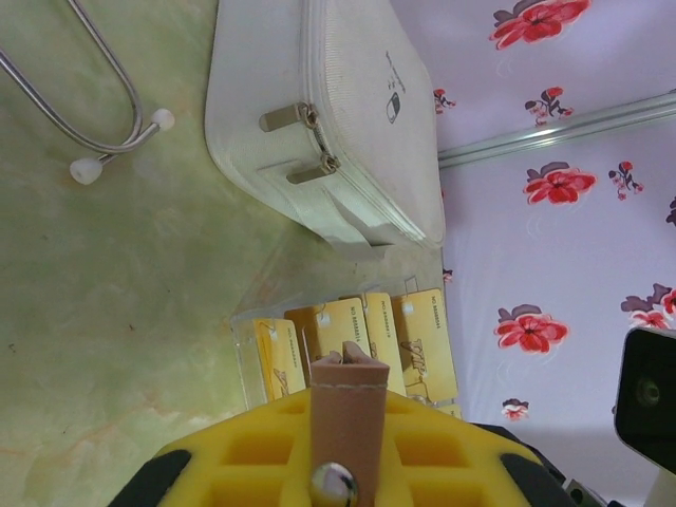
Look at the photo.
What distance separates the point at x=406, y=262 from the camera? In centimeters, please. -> 60.7 centimeters
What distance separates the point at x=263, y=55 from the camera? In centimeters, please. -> 26.2 centimeters
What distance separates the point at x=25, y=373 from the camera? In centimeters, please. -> 16.9 centimeters
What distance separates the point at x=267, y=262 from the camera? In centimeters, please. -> 32.1 centimeters
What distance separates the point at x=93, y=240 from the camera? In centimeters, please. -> 20.2 centimeters
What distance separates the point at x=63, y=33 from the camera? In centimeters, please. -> 20.2 centimeters
